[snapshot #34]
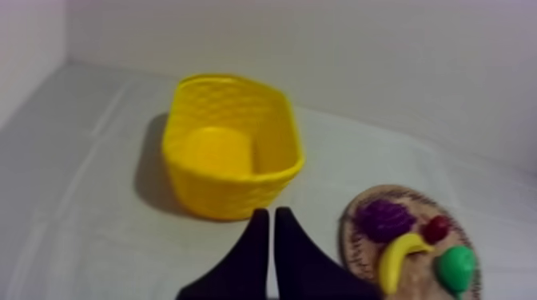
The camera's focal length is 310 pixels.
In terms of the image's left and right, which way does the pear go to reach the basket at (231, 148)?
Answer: Left
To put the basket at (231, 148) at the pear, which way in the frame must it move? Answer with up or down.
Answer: Down
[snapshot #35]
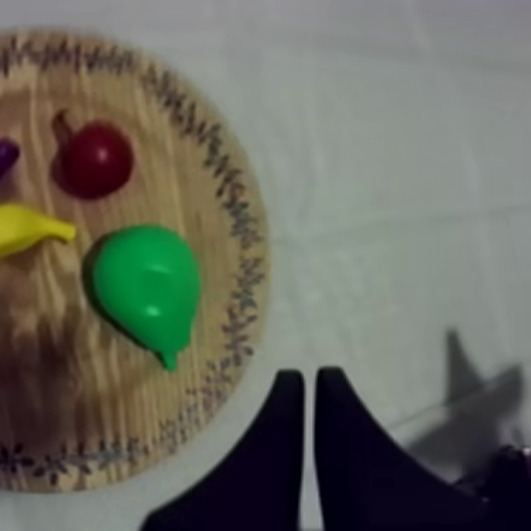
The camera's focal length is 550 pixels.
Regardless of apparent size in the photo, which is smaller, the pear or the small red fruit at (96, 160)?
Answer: The small red fruit
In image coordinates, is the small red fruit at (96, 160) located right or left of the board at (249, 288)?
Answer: Left
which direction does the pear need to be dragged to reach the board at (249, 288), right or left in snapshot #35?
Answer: Right
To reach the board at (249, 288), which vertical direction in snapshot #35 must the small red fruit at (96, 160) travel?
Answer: Down
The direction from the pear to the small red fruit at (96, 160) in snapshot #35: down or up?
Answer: Up
